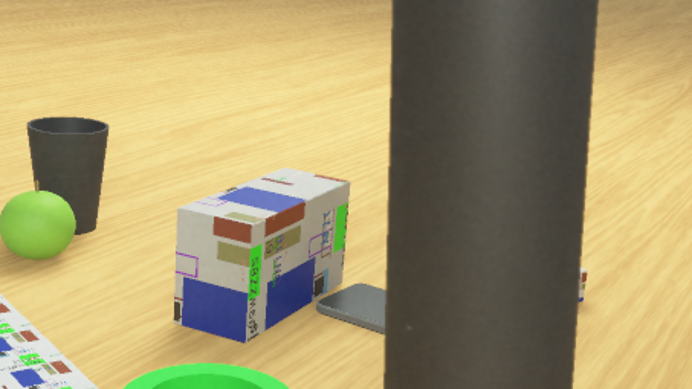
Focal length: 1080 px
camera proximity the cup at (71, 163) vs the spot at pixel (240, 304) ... The spot at pixel (240, 304)
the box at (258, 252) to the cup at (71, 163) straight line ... 270 mm
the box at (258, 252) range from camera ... 793 mm
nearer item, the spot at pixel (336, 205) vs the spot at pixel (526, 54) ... The spot at pixel (526, 54)
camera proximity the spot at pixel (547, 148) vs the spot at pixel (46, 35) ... The spot at pixel (547, 148)
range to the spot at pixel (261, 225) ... 790 mm
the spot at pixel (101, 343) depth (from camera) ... 784 mm
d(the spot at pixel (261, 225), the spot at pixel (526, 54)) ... 533 mm
